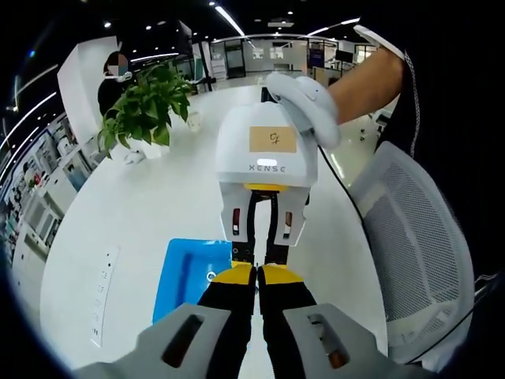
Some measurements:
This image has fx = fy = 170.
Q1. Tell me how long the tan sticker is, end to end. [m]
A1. 0.025 meters

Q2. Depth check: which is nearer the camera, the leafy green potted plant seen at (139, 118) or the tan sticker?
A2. The tan sticker

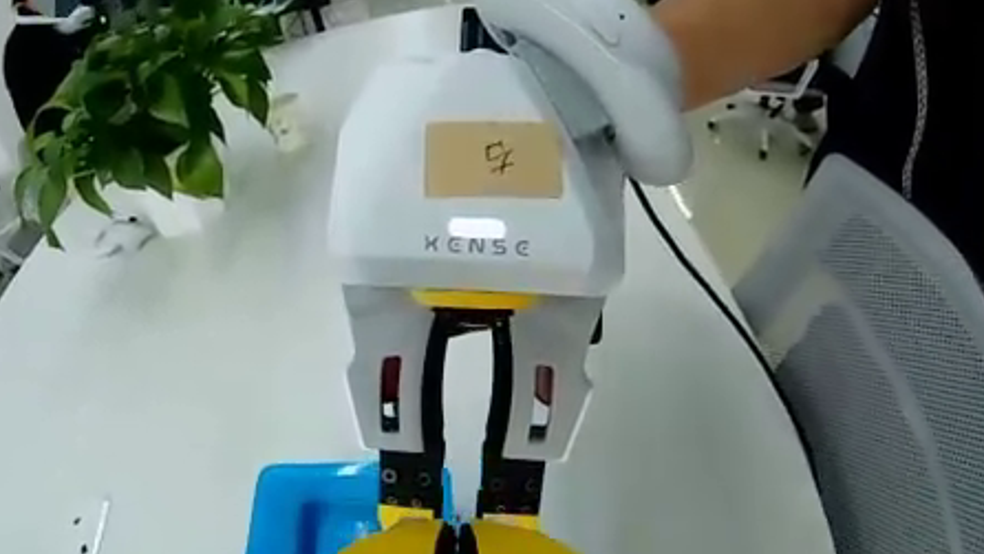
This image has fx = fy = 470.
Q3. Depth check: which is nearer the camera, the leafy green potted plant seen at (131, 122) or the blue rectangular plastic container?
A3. The blue rectangular plastic container

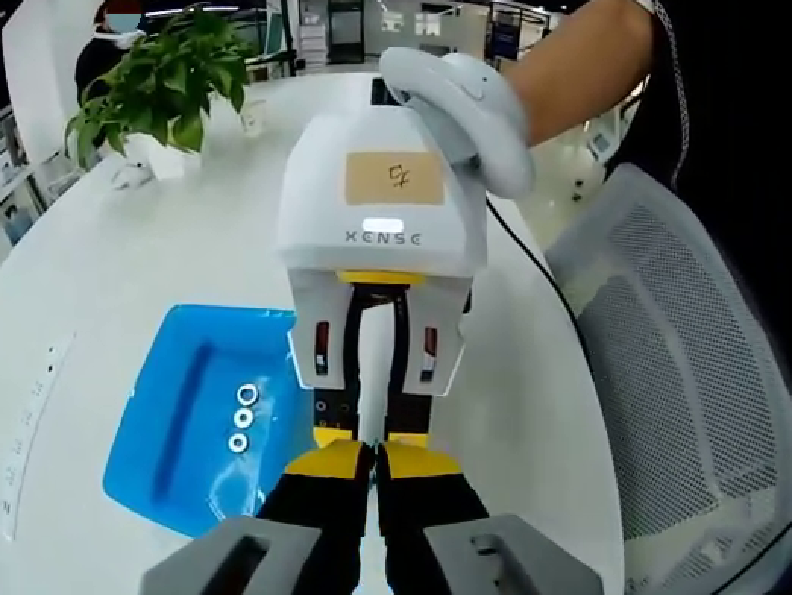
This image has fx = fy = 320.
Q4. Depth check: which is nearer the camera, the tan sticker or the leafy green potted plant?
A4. The tan sticker

